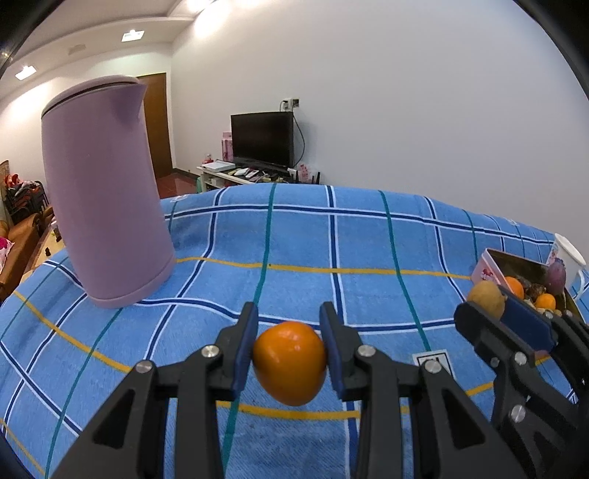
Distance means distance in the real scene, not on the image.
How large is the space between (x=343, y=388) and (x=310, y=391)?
0.088 feet

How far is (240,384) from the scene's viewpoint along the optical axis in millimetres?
72

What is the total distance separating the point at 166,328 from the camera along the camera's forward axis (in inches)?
6.29

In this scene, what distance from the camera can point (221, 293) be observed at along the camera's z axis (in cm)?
20.9

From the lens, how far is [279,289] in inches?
8.78

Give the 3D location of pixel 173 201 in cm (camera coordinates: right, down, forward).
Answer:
(-18.3, -8.0, 31.9)

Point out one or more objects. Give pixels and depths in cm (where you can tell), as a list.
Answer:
- white mug [571, 256]
- smooth round orange fruit [290, 363]: 8.3 cm
- blue checked cloth [295, 251]: 26.2 cm
- dull brown-yellow round fruit [486, 299]
- tall lilac plastic kettle [105, 192]: 14.6 cm
- pink rectangular tin box [490, 267]

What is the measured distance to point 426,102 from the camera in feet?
2.844

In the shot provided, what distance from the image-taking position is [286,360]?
0.273 ft

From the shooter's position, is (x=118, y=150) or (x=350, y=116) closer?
(x=118, y=150)

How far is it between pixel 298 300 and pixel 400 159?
1291 millimetres

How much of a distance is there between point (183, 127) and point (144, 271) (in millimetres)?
3764

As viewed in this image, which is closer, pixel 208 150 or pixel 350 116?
pixel 350 116

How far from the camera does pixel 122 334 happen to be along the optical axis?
6.30 inches

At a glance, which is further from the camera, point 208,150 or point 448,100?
point 208,150

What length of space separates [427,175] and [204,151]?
107.47 inches

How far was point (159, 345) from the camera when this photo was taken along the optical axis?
14.6 cm

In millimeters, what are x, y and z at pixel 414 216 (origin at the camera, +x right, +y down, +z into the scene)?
(176, -49, 277)
